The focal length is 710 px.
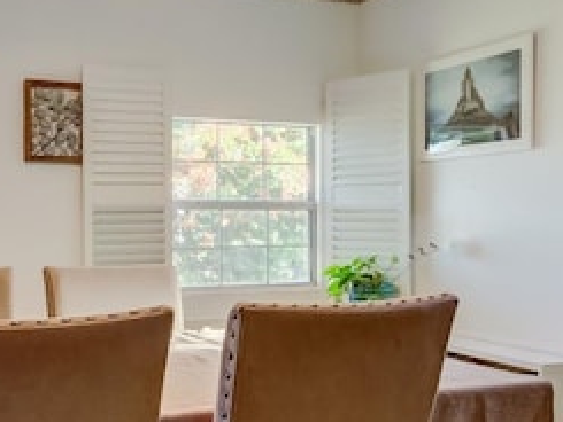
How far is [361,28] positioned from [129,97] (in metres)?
1.53

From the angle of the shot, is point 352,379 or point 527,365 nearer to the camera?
point 352,379

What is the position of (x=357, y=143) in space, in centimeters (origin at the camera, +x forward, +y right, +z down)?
(414, 38, -38)

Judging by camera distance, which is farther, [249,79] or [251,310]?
[249,79]

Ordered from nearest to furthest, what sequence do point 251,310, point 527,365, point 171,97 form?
1. point 251,310
2. point 527,365
3. point 171,97

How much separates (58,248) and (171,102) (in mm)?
969

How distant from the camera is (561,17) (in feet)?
10.8

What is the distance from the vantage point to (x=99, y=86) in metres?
3.43

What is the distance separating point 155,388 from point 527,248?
8.31ft

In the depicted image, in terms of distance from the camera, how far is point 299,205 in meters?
4.23

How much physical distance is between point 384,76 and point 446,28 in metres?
0.38

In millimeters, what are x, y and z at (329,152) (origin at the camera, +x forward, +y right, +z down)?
(4237, 241, -335)

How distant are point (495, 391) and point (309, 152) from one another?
2581mm

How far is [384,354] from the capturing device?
152 centimetres

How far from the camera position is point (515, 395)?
6.22 ft

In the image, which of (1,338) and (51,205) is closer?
(1,338)

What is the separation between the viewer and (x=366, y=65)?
14.2 feet

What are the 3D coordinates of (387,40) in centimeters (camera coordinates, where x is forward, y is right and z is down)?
(418, 54, -95)

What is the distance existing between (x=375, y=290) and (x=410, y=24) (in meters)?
1.42

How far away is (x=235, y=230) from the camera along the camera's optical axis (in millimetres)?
4002

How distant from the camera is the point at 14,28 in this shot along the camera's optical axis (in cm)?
324

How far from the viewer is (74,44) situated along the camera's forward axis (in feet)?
11.2

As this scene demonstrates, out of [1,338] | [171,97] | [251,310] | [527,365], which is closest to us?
[1,338]
